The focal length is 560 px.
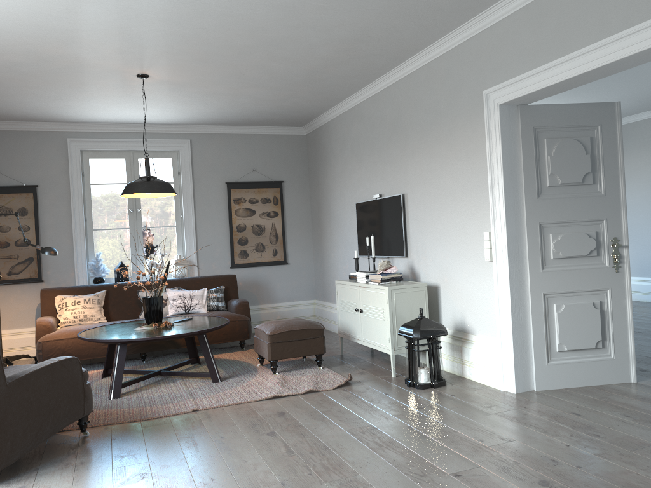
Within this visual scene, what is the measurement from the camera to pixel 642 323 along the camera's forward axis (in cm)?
653

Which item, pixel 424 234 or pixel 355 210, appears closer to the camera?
pixel 424 234

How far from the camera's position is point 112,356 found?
207 inches

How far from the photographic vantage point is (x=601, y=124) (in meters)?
4.12

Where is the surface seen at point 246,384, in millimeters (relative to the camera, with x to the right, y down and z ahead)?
(-659, 1198, 4696)

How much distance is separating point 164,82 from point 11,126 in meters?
2.44

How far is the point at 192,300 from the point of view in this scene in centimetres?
630

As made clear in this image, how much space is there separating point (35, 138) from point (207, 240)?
2327 mm

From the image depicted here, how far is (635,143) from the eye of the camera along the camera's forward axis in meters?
8.31

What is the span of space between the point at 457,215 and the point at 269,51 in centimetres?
203

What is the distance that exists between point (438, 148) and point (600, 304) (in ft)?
5.81

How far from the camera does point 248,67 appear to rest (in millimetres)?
4992

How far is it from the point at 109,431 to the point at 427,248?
2942mm

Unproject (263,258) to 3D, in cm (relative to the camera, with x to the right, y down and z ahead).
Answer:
(-83, 24, 754)

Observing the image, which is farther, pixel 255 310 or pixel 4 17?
pixel 255 310

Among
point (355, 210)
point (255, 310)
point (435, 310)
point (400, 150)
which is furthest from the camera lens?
point (255, 310)

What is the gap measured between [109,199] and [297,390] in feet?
12.8

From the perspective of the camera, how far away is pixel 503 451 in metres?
2.99

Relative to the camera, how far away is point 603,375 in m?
4.12

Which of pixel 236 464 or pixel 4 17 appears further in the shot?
pixel 4 17

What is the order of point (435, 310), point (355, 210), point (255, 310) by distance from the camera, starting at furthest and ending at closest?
point (255, 310)
point (355, 210)
point (435, 310)

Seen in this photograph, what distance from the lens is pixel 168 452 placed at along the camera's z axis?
325 cm

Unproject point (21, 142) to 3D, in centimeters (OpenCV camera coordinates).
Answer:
(-354, -114, 655)
